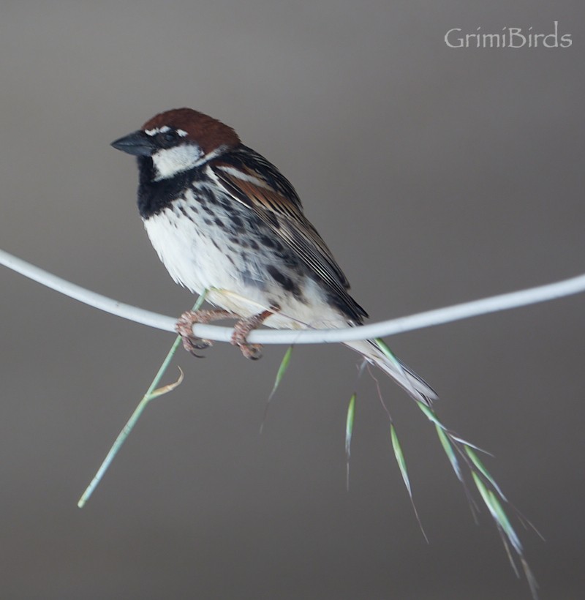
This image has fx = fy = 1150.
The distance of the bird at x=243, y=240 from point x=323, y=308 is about 3.7 centimeters.
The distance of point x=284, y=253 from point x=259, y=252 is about 1.0 centimeters.
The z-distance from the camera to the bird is 38.6 centimeters.
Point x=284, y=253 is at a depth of 39.1 centimeters.
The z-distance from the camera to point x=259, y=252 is 38.5 centimeters.
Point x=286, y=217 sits 40.2 centimeters from the camera.
